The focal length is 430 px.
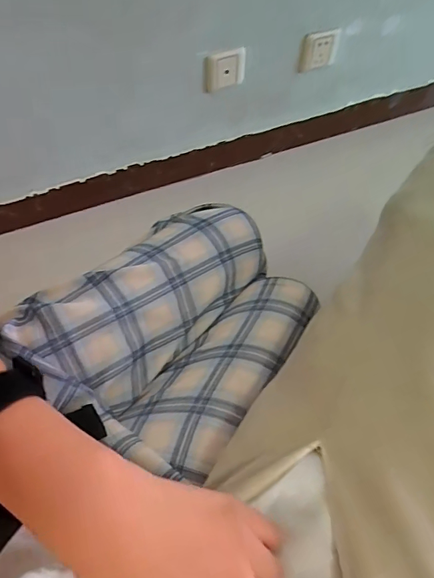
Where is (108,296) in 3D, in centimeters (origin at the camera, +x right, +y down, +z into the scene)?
(-10.3, 0.7, 40.4)

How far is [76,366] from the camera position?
379 mm

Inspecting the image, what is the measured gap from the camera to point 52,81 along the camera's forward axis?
726 millimetres

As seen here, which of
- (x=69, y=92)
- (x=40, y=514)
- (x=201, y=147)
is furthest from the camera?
(x=201, y=147)

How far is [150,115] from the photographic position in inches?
35.14

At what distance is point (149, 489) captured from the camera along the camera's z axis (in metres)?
0.220

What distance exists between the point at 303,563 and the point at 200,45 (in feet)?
2.692

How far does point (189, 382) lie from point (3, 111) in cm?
62.7

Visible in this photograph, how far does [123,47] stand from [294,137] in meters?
0.530

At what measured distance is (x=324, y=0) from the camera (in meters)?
0.808

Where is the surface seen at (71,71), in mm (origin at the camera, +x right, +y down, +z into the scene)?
(-247, -370, 723)

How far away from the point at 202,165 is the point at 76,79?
394 millimetres

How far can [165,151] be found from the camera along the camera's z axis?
99.4cm

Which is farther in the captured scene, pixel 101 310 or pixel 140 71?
pixel 140 71

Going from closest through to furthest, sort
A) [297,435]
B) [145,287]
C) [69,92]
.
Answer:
[297,435] < [145,287] < [69,92]

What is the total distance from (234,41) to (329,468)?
2.663ft

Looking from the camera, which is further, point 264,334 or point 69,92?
point 69,92

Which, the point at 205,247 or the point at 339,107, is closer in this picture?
the point at 205,247

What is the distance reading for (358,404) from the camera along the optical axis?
26.9 centimetres

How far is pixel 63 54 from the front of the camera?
2.227 feet

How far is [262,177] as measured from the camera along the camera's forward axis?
1.172m

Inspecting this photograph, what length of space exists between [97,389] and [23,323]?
9.3 cm

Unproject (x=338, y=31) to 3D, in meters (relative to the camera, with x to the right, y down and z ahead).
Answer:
(0.244, -0.520, 0.858)
